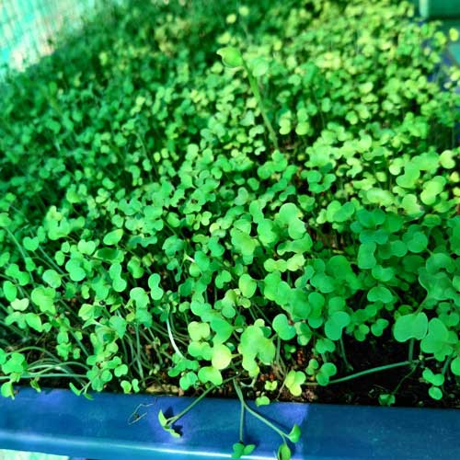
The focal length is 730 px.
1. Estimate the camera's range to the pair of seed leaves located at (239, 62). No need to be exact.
Roughly 39 cm.
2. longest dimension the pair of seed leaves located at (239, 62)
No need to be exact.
Roughly 3 cm.
